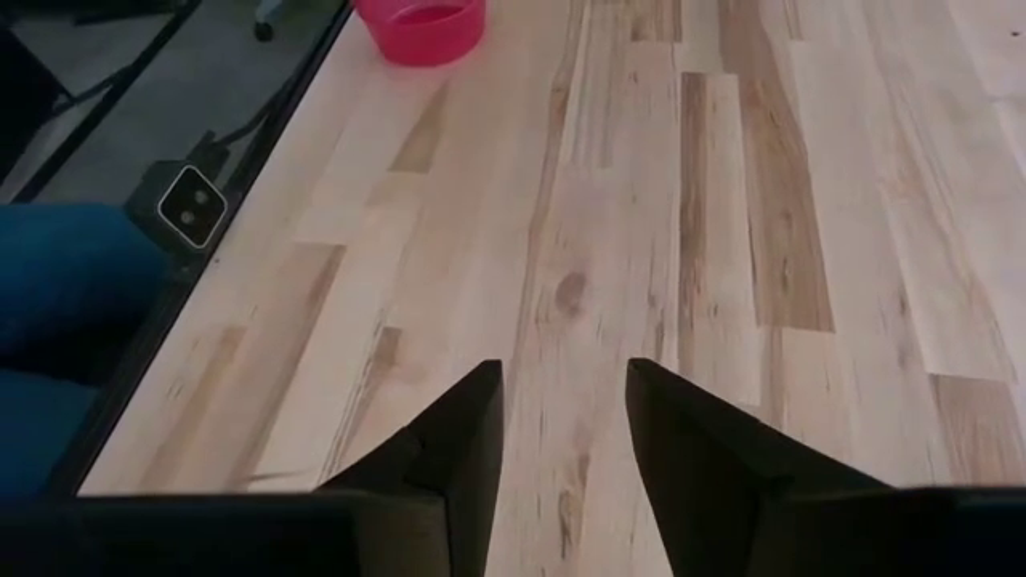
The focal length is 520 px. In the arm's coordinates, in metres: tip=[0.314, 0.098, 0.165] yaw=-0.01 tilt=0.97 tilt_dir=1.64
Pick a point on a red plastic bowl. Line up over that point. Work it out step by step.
Red plastic bowl: pixel (425, 31)
Spot straight below the gripper: (585, 533)
Offset right in the image ~ -0.109 m
Offset up in the image ~ 0.376 m
Image right, in the arm's axes = (cos(yaw), sin(yaw)) = (cos(-0.01), sin(-0.01)) = (1.000, -0.010)
Image up, in the arm's axes = (-sin(yaw), cos(yaw)) = (0.010, 1.000)
Move = offset right * image right + offset up * image up = -0.109 * (1.000, -0.010) + 0.376 * (0.010, 1.000) = (-0.105, 0.377) m
Goal = tip + move = (0.314, 0.098) + (-0.105, 0.377) = (0.209, 0.475) m
Length of the move = sqrt((-0.105)**2 + 0.377**2) = 0.391 m
Lined up already (within 0.02 m)? 0.391 >= 0.02, so no
